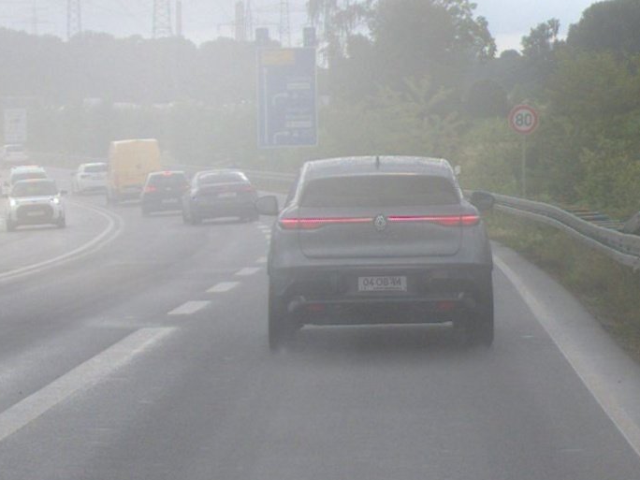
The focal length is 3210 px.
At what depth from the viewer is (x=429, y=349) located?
2434 cm

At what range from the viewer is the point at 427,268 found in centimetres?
2362

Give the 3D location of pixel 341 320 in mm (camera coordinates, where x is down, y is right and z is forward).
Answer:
(586, 161, 23648)

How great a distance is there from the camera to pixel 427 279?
23.7 metres

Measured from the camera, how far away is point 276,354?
2413 cm

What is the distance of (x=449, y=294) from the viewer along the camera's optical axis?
23662 millimetres

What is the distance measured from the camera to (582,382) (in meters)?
20.5

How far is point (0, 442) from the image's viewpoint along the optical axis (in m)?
17.1

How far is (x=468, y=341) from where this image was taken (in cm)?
2354

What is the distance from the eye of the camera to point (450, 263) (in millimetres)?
23681
